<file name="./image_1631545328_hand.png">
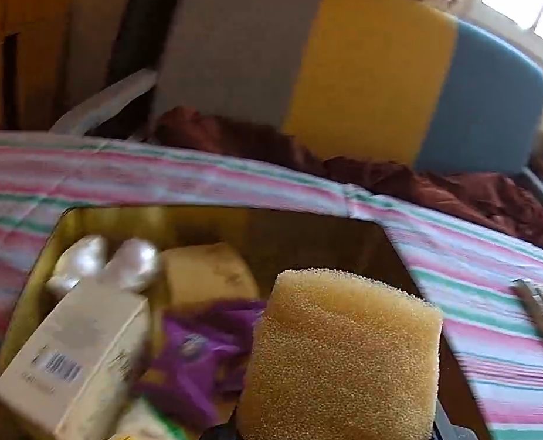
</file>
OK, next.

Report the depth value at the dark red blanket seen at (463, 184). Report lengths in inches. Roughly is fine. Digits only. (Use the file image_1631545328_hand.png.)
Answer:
25
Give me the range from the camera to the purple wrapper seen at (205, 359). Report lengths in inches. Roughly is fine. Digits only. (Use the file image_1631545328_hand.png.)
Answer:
7
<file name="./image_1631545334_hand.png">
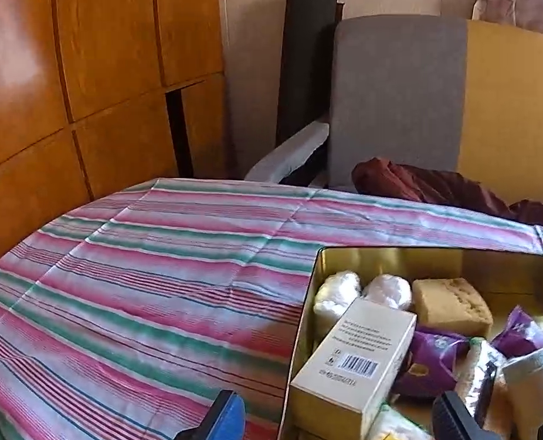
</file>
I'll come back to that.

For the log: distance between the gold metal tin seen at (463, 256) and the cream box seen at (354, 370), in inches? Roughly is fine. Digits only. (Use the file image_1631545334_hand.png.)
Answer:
7
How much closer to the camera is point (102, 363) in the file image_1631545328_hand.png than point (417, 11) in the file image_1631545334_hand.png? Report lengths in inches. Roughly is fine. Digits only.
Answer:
33
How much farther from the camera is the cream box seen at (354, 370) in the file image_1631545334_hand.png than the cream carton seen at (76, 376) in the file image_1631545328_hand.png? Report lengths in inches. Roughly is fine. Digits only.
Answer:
2
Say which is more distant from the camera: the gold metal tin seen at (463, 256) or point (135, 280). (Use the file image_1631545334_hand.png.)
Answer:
point (135, 280)
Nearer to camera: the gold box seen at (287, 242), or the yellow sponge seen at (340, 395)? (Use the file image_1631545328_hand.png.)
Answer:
yellow sponge
